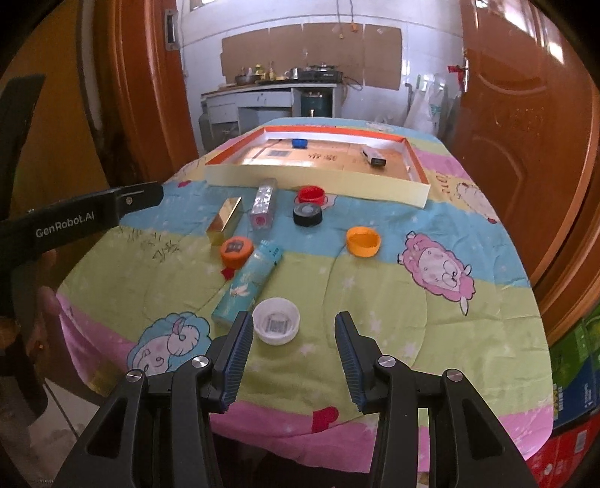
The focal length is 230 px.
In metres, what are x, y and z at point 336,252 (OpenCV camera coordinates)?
(0.035, -0.004, 0.200)

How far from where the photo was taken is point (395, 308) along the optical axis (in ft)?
0.51

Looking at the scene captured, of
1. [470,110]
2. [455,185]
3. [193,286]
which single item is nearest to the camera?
[193,286]

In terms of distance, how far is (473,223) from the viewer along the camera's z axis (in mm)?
228

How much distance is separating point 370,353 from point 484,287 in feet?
0.55

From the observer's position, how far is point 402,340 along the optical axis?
0.14 m

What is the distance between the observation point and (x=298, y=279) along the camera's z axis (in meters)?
0.18

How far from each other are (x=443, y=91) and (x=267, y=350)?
93.07 inches

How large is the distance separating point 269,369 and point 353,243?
12.5cm

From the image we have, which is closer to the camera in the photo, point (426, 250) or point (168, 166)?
point (426, 250)

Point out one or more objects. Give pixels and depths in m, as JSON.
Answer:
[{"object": "white cap", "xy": [276, 320], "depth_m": 0.153}, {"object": "cartoon-sheep cloth", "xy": [431, 300], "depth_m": 0.156}, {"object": "teal box", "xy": [248, 285], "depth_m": 0.165}, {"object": "shallow cardboard tray", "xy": [315, 180], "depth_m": 0.265}]

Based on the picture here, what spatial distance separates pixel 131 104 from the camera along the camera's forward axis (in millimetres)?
234

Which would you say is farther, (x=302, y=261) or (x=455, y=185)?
(x=455, y=185)

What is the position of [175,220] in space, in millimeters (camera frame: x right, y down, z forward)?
(-146, -44, 252)

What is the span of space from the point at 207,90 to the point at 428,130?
233.2 centimetres

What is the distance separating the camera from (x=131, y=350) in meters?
0.14

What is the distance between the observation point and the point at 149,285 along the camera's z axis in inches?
7.13

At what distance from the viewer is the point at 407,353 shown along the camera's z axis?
12.9cm
